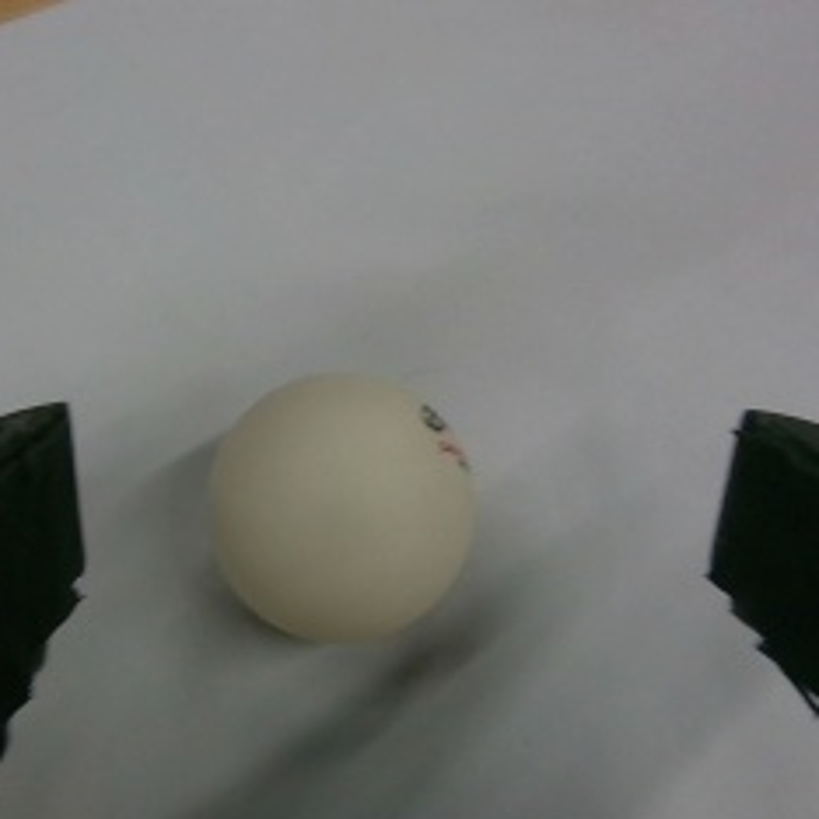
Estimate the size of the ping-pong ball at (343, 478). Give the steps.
Actual size ≈ 3.7 cm
Edges: (343, 372), (343, 642)
Size in the image = 642 − 372 = 270 px
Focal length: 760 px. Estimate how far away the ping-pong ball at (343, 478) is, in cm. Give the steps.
Depth = focal length × actual size ÷ size in the image = 760 × 3.7 ÷ 270 = 10.4 cm
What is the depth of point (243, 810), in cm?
11.0
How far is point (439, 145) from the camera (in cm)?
17.9
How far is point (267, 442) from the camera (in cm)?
10.0
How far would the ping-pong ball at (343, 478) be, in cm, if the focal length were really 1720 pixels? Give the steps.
Depth = focal length × actual size ÷ size in the image = 1720 × 3.7 ÷ 270 = 23.6 cm
